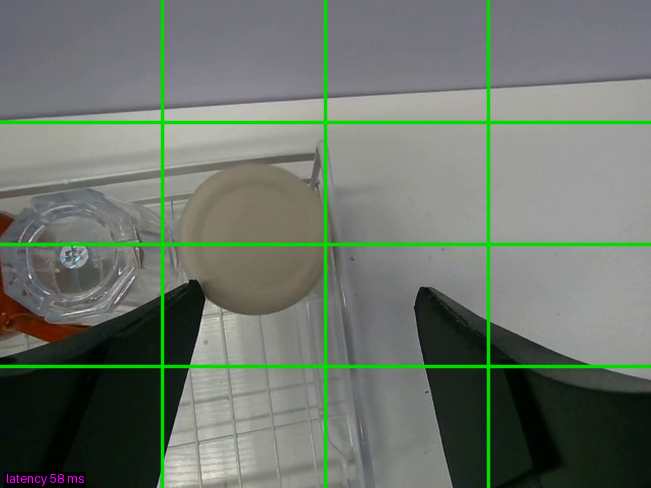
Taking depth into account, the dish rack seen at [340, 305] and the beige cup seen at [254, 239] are 189 mm apart.
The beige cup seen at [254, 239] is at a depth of 158 mm.
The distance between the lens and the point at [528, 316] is 349 mm.
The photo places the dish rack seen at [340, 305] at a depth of 335 mm.
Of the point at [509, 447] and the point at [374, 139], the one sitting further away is the point at [374, 139].
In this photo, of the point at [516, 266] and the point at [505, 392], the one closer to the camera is the point at [505, 392].
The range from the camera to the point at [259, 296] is 158 mm.
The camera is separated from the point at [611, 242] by 365 mm.
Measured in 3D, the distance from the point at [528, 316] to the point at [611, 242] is 110 mm.
